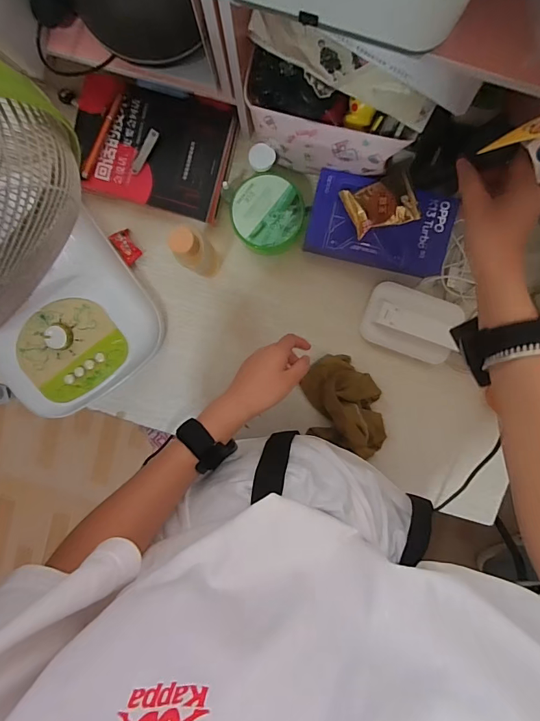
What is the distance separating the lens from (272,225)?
20.80 inches

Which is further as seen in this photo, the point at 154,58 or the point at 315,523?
the point at 154,58

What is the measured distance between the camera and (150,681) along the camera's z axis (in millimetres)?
190

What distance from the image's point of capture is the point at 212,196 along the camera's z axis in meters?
0.549

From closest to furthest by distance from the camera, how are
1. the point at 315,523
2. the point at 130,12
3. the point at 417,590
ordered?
the point at 417,590, the point at 315,523, the point at 130,12

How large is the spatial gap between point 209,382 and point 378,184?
1.160 feet

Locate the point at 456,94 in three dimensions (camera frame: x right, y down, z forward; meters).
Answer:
(0.188, -0.268, 0.402)

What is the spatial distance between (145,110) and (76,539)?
52.6 centimetres

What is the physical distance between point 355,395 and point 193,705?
433mm

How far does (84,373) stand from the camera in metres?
0.565

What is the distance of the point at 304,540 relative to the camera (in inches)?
12.67

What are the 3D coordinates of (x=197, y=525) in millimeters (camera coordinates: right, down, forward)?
(-68, 156, 376)

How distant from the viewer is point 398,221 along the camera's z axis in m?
0.507

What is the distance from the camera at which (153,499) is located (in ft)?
1.198

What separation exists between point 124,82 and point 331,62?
0.300 meters

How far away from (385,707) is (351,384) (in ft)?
1.306

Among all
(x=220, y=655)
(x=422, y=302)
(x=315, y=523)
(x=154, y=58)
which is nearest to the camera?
(x=220, y=655)

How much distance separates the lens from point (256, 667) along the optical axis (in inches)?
7.92

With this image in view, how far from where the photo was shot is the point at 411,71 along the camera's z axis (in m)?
0.395

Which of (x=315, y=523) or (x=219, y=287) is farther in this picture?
(x=219, y=287)

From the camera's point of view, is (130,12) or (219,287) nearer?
(130,12)

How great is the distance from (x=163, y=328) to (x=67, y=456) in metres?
1.035

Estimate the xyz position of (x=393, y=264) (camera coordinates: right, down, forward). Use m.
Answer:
(0.162, -0.126, 0.522)
